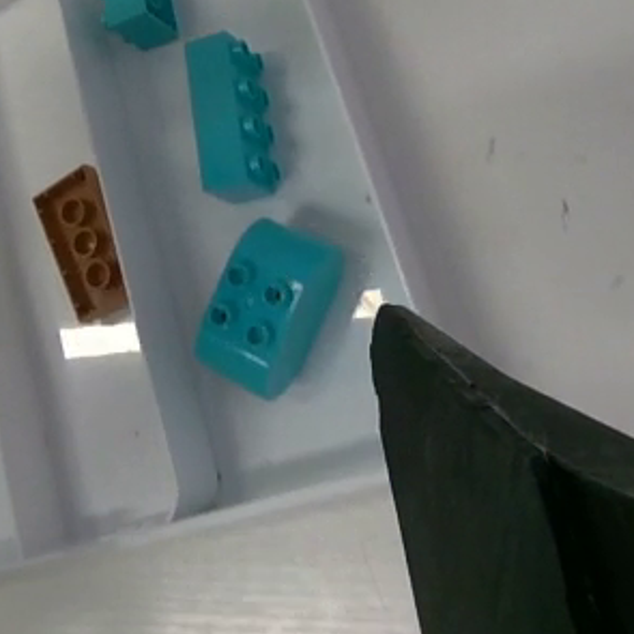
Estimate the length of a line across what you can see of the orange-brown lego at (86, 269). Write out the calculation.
Real span ≈ 6.8 cm
Opposite edges: (64, 180), (100, 323)
Apparent span = √((100 − 64)² + (323 − 180)²) = 147 px
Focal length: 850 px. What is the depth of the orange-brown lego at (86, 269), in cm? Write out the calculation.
Distance from the camera = focal length × real span ÷ apparent span = 850 × 6.8 ÷ 147 = 39.3 cm
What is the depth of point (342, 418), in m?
0.322
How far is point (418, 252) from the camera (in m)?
0.319
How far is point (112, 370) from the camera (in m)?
0.367
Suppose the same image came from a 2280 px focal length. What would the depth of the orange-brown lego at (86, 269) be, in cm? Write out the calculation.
Distance from the camera = focal length × real span ÷ apparent span = 2280 × 6.8 ÷ 147 = 105.5 cm
